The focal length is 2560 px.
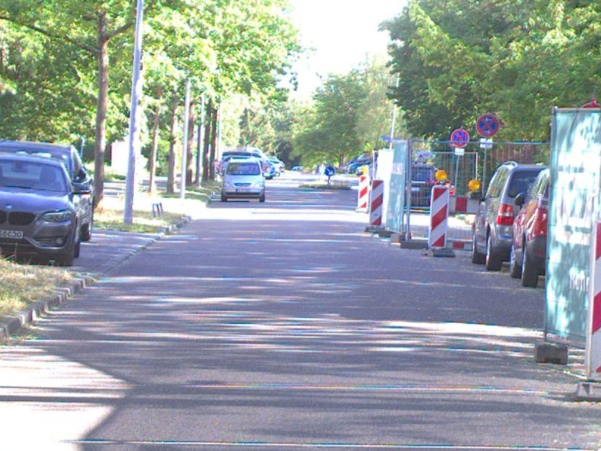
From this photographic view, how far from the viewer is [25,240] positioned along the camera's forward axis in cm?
3369

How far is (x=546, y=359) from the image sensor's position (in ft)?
66.2

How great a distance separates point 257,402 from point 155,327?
22.9 ft

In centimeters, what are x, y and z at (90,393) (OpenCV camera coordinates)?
(-136, 108, 1670)

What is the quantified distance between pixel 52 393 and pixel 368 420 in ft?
8.29

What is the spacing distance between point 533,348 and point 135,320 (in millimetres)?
4363

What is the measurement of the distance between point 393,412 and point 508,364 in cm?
401

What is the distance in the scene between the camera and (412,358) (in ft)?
65.2

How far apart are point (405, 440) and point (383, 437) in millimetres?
213

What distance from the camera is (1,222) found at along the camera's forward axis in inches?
1326

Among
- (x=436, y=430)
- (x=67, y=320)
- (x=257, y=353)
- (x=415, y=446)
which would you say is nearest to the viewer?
(x=415, y=446)

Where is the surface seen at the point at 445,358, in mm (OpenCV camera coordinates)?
(1131, 1034, 19957)

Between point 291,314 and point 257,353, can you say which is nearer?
point 257,353

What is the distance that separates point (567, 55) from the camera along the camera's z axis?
54.8 meters

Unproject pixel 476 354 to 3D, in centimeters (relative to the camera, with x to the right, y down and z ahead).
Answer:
(140, 103, 2040)

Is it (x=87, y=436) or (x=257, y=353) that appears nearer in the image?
(x=87, y=436)

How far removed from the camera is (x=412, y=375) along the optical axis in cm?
1835

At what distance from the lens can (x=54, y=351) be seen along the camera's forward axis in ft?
65.8

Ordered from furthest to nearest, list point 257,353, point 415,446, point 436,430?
point 257,353 → point 436,430 → point 415,446

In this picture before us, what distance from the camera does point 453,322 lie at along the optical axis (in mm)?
24353

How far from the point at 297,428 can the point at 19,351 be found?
5667 mm

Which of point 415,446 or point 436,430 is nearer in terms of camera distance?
point 415,446

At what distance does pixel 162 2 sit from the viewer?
194 ft
